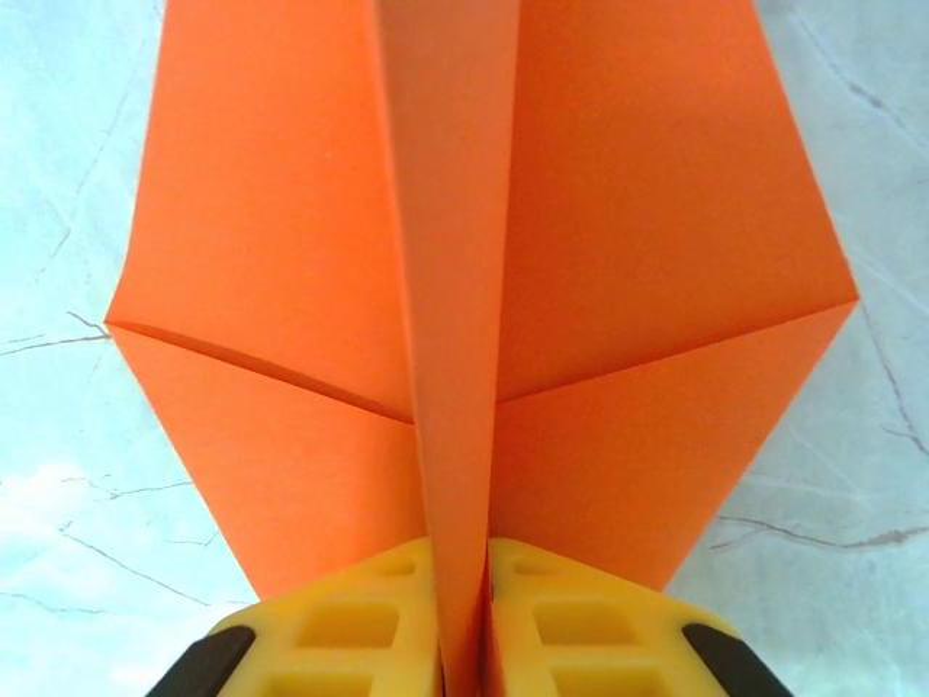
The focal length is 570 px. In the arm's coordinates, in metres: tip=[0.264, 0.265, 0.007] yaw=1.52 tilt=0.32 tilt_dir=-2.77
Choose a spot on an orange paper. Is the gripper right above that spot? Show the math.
Orange paper: at (527, 202)
Where the gripper would land: (466, 565)
Offset right in the picture ≈ 0.009 m
Offset up in the picture ≈ 0.057 m
Picture right, in the arm's axes = (cos(yaw), sin(yaw)) = (cos(1.52), sin(1.52)) = (0.051, 0.999)
Picture up, in the arm's axes = (-sin(yaw), cos(yaw)) = (-0.999, 0.051)
Move = offset right * picture right + offset up * picture up = 0.009 * (0.051, 0.999) + 0.057 * (-0.999, 0.051) = (-0.056, 0.012) m
Goal = tip + move = (0.264, 0.265) + (-0.056, 0.012) = (0.208, 0.277) m
Length of the move = sqrt((-0.056)^2 + 0.012^2) = 0.057 m
Lined up (within 0.02 m)? 0.057 >= 0.02, so no
